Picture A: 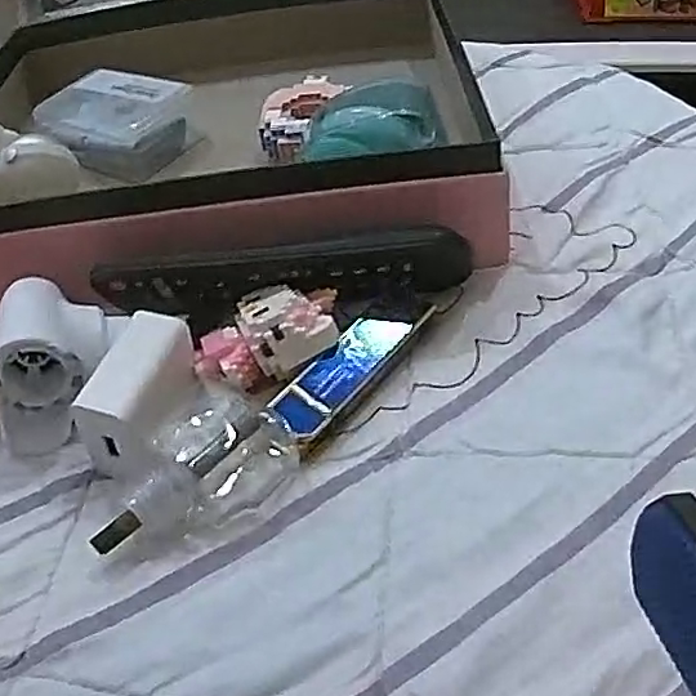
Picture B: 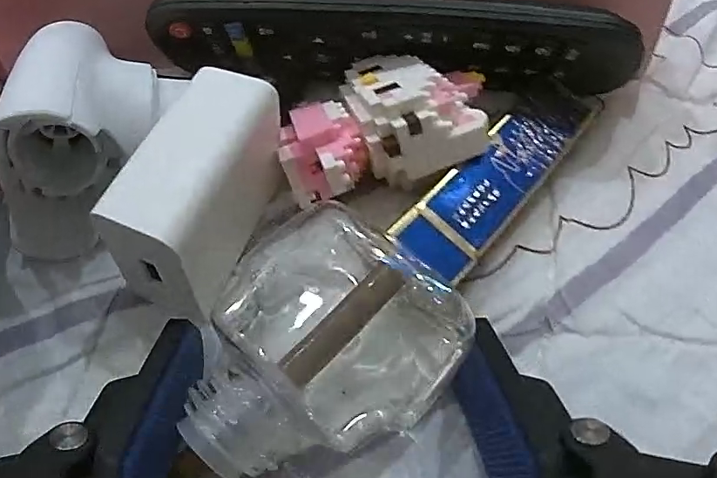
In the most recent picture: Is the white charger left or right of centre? Left.
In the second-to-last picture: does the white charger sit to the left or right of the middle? Left.
